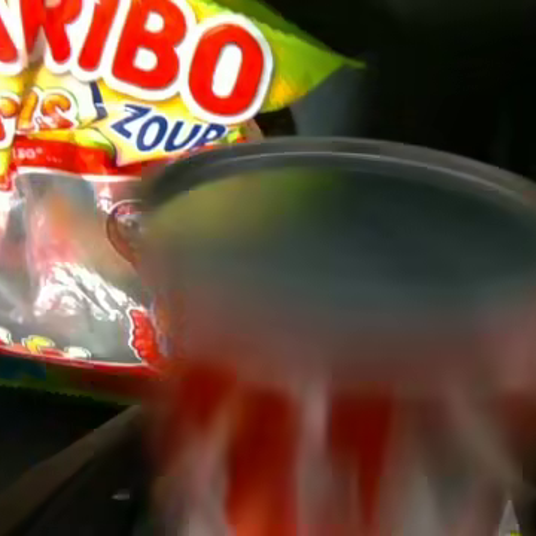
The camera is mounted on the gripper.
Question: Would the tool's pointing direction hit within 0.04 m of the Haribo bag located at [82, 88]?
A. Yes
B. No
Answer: B. No

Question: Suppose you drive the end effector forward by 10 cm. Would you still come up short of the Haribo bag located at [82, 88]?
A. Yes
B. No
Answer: B. No

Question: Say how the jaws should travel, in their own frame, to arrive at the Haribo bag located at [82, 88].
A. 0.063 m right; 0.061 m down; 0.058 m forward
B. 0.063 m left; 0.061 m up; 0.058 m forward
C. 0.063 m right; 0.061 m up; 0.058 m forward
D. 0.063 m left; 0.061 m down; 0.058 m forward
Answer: B. 0.063 m left; 0.061 m up; 0.058 m forward

